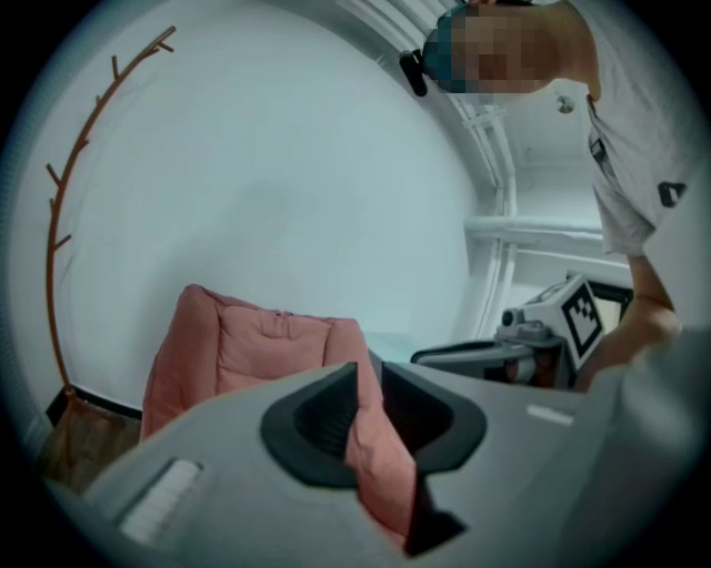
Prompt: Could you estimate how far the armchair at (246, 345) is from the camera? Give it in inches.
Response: Approximately 16.5 in.

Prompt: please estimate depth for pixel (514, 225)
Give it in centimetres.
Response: Maybe 128.7 cm.

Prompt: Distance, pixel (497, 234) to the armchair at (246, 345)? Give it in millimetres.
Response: The distance is about 2331 mm.

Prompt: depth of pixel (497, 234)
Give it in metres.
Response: Looks like 1.576 m.

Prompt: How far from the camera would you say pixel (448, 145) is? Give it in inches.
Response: Estimated at 54.0 in.

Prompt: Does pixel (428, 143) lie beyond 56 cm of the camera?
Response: Yes

